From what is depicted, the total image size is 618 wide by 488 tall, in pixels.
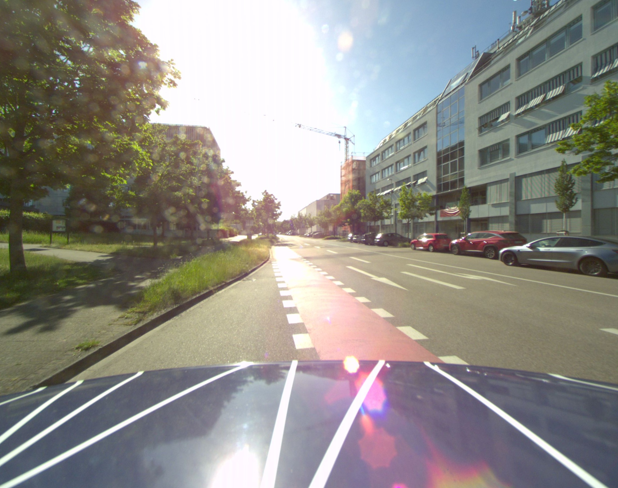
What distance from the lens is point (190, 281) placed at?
22.1 ft

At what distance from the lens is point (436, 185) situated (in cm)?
3504

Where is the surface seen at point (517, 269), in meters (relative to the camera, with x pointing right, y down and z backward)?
(9.42, 1.11, -12.29)

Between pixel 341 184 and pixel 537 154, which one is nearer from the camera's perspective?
pixel 537 154

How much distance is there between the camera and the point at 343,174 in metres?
70.9

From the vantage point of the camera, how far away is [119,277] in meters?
8.28

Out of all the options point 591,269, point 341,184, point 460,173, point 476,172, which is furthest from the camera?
point 341,184

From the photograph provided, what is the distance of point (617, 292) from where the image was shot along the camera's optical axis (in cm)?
743

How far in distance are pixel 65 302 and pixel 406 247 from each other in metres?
25.5

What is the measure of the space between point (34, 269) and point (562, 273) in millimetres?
20036

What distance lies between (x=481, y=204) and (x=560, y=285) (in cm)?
2644

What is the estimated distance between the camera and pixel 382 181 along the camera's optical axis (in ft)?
166

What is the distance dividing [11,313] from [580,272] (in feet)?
53.3

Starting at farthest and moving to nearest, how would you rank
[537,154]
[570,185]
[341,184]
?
[341,184], [537,154], [570,185]

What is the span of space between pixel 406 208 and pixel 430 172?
14.4 metres

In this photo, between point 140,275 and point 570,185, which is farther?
point 570,185

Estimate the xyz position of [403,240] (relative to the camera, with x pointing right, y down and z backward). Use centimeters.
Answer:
(1024, -44, -2883)

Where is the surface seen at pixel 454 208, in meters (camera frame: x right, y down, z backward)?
(17.68, -4.42, -32.41)

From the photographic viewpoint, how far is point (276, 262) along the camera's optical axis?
14309mm

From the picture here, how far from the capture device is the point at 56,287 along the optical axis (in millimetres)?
6334

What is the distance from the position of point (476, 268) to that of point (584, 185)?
15280 millimetres

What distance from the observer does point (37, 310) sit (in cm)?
476

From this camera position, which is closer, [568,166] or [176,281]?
[176,281]
